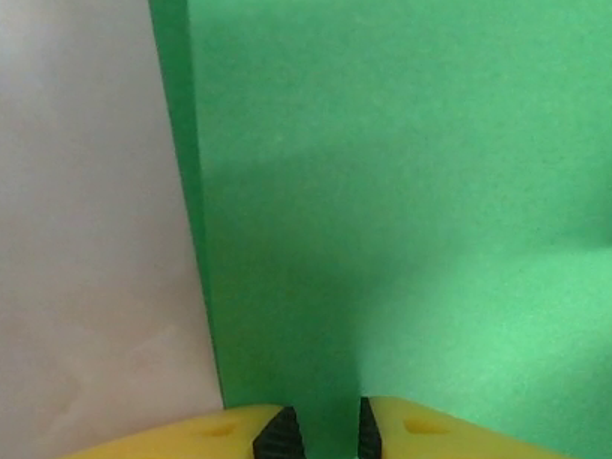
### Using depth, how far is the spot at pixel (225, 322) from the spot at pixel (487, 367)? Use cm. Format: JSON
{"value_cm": 4.7}

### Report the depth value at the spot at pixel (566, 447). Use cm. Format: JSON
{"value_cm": 11.2}

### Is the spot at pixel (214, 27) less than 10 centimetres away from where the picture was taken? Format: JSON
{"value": true}

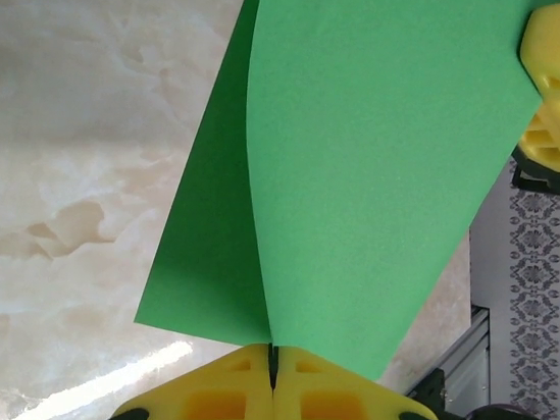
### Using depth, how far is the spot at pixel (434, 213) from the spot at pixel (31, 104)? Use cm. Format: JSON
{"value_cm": 19.9}

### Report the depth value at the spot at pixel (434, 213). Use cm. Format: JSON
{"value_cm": 12.3}

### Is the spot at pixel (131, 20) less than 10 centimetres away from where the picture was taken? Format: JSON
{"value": false}

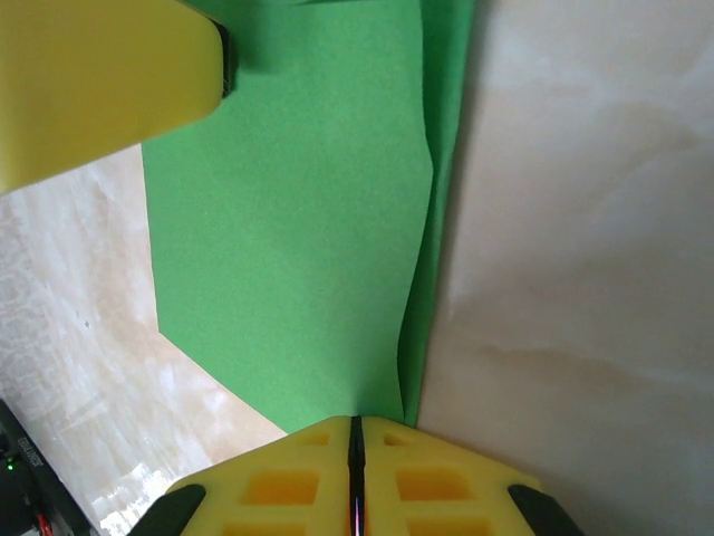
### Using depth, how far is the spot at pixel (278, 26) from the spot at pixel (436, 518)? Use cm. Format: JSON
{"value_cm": 8.3}

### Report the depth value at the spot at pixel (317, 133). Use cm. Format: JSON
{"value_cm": 7.9}

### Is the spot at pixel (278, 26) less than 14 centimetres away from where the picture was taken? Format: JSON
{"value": true}

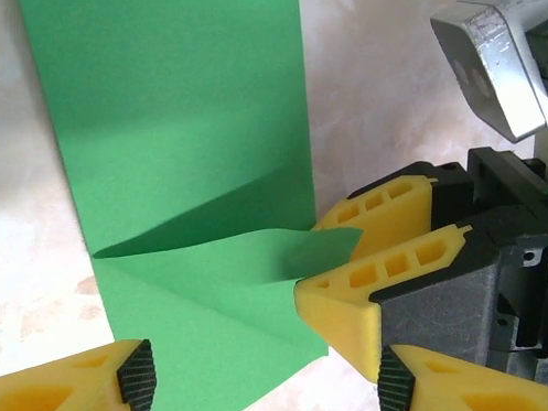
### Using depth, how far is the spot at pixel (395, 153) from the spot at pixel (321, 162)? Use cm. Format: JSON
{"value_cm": 5.5}

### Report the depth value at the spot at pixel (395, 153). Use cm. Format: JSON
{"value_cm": 23.5}

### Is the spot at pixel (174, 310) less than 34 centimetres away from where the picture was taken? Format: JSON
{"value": true}

